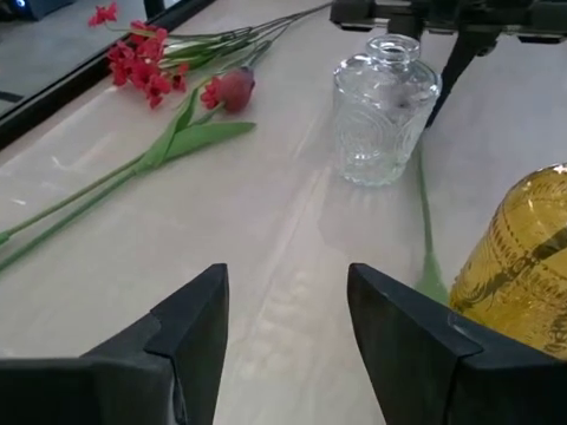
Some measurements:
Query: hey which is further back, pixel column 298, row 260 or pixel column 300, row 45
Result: pixel column 300, row 45
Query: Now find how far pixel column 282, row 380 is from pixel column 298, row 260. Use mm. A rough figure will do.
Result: 80 mm
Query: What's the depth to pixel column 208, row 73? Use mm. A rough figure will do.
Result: 420 mm
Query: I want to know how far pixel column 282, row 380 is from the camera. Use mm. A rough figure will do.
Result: 203 mm
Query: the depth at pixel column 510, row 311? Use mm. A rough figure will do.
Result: 182 mm
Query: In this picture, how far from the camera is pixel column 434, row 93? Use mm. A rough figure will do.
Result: 259 mm
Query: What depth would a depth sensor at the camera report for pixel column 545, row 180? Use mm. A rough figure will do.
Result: 168 mm
